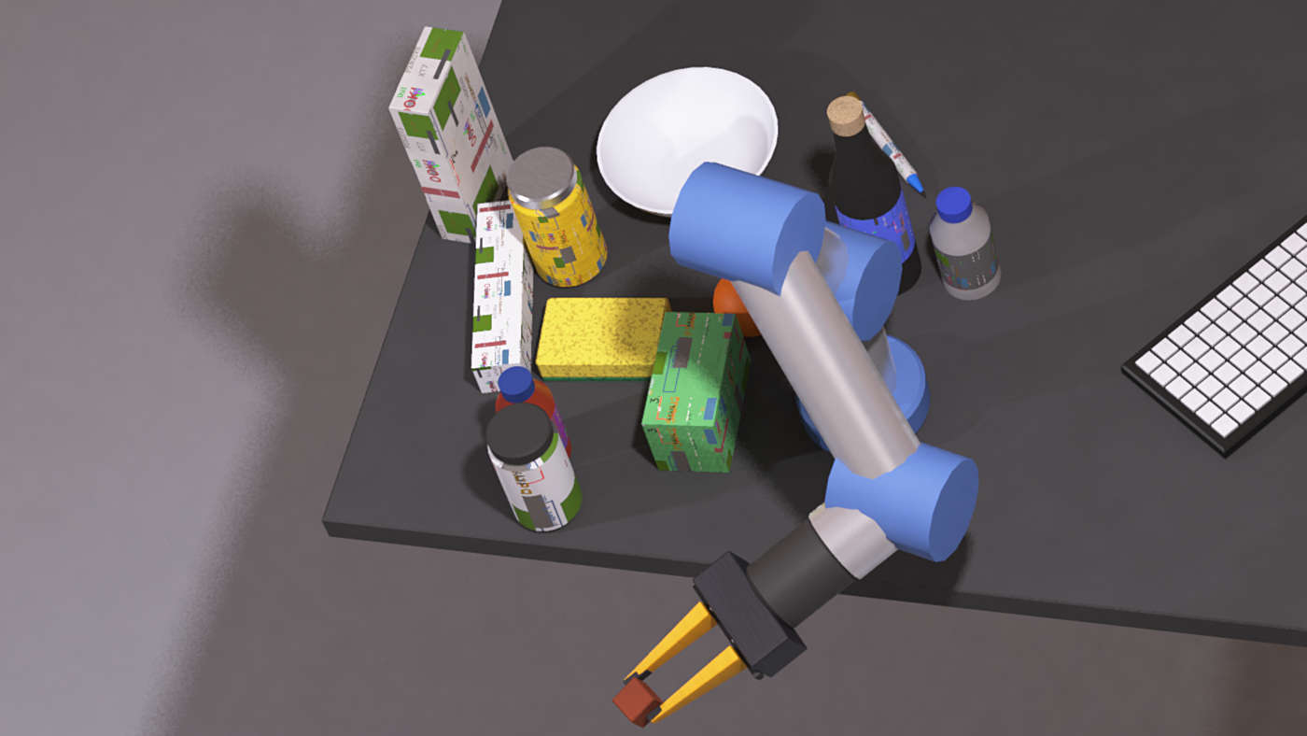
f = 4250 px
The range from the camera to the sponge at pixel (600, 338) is 3.76 m.
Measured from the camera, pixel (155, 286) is 5.19 m away.
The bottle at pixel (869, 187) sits 3.64 m from the camera.
